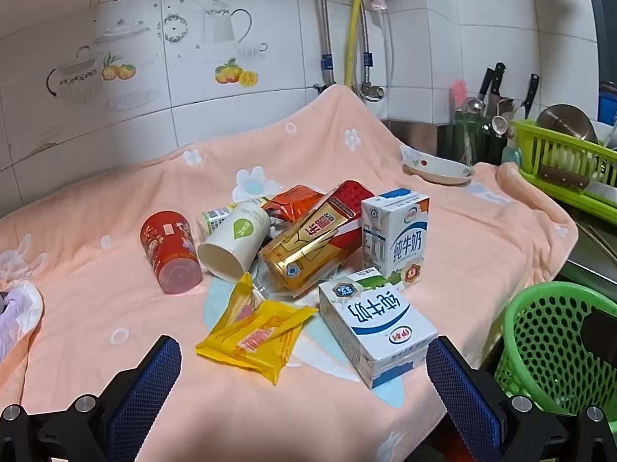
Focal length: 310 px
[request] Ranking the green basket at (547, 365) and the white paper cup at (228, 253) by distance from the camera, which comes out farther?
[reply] the green basket
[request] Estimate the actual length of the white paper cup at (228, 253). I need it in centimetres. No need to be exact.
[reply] 10 centimetres
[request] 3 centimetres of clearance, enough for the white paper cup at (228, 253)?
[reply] nope
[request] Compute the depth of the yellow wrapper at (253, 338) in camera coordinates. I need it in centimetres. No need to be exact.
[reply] 26 centimetres
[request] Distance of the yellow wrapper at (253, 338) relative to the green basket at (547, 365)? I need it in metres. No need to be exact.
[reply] 0.52 metres
